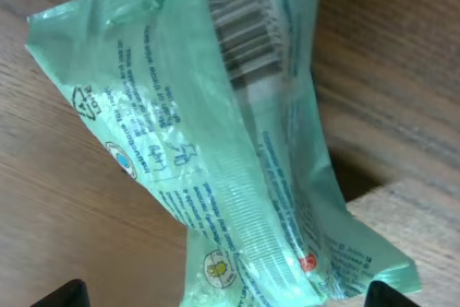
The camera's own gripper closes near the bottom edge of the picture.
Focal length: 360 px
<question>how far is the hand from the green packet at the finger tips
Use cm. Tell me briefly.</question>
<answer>It measures 6.3 centimetres.</answer>
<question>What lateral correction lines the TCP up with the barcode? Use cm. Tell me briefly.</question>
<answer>I'd say 0.4 centimetres right.</answer>
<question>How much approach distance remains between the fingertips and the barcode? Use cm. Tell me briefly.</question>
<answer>Still 0.5 centimetres.</answer>
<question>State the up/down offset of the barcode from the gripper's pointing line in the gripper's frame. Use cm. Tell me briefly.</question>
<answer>Go 6.9 centimetres up.</answer>
